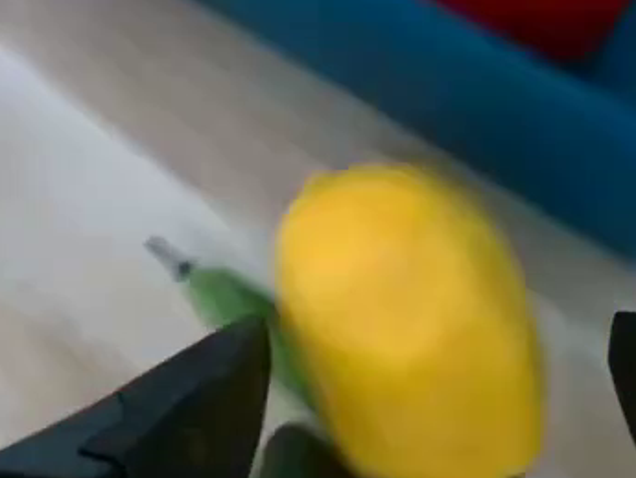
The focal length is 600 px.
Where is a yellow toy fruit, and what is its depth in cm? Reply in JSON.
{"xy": [406, 329], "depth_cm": 9.3}
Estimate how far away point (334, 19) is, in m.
0.113
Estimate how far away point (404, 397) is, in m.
0.093
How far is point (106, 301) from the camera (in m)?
0.154
